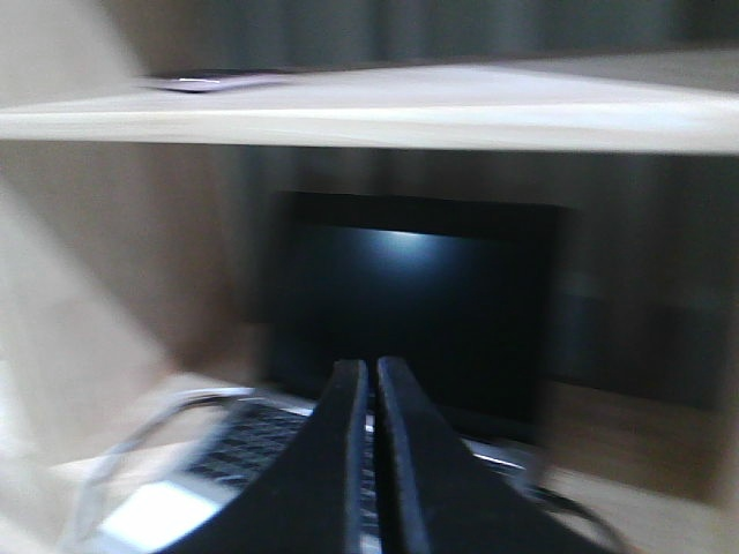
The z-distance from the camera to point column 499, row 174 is 0.610 m.
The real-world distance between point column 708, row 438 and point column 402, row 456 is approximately 0.540 m.
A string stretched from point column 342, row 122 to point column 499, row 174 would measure 0.364 m.
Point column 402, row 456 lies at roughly 0.081 m from the camera.
